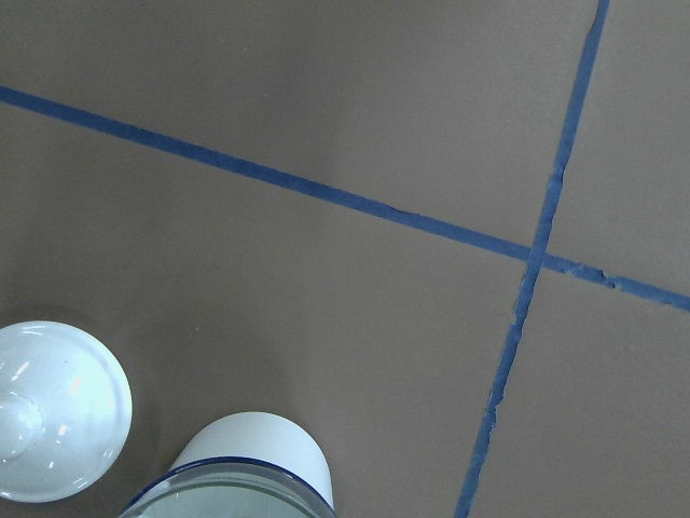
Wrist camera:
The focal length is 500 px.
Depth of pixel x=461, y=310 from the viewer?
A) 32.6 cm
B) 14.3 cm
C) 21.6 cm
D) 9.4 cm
A)
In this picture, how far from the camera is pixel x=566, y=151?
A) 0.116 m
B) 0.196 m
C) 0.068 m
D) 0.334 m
D)
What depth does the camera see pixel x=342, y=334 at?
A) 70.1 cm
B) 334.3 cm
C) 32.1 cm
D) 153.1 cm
C)
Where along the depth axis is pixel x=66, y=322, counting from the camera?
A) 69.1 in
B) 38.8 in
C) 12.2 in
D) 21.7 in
C)
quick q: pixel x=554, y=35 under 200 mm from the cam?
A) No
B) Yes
A)
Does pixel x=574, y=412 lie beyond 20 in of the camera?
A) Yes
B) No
B)
